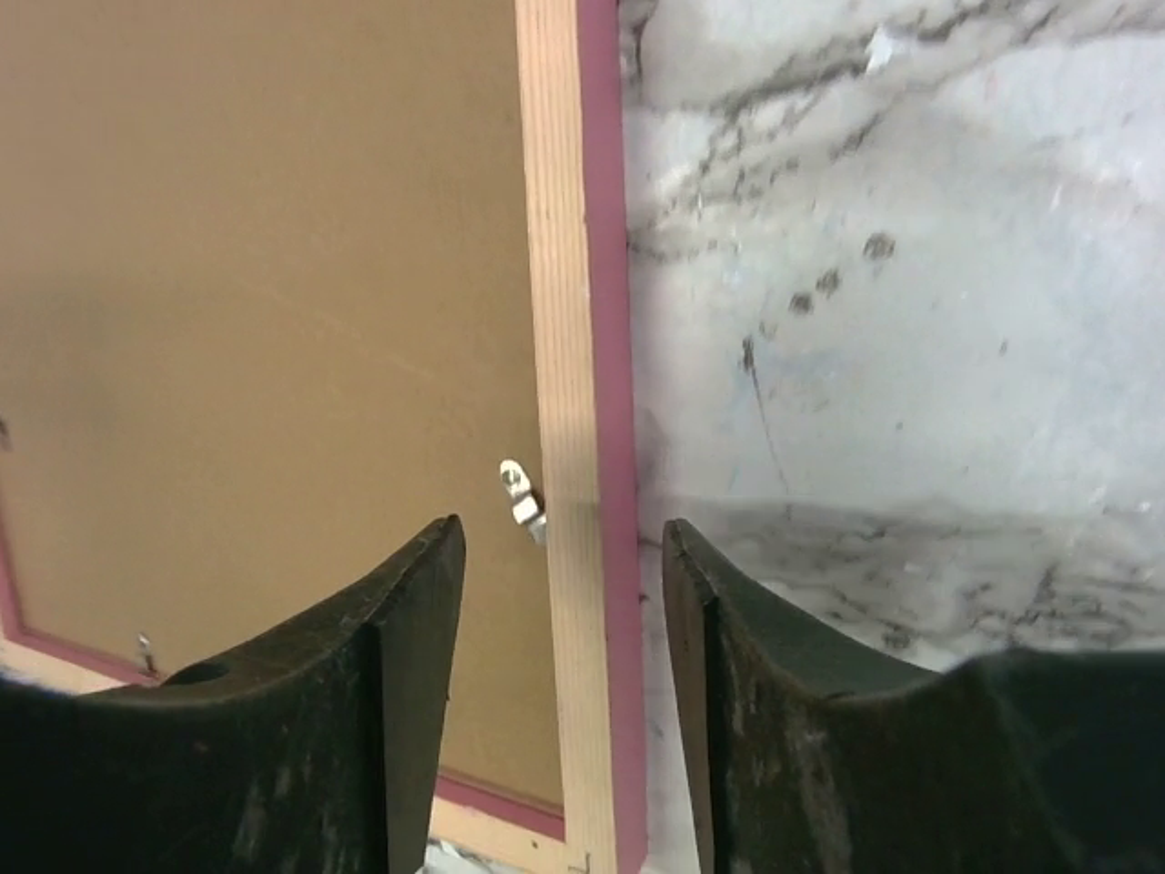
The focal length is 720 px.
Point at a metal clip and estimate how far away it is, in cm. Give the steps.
Location: (528, 510)
Edges: (511, 460), (538, 543)
Apparent size = √((538 - 511)² + (543 - 460)²) = 87 px
Physical size ≈ 2.3 cm
Depth = focal length × physical size / apparent size = 720 × 2.3 / 87 = 19.0 cm
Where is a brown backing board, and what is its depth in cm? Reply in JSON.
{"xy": [268, 341], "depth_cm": 22.5}
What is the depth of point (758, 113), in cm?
15.1
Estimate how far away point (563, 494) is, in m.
0.171
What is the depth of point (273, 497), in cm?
24.0
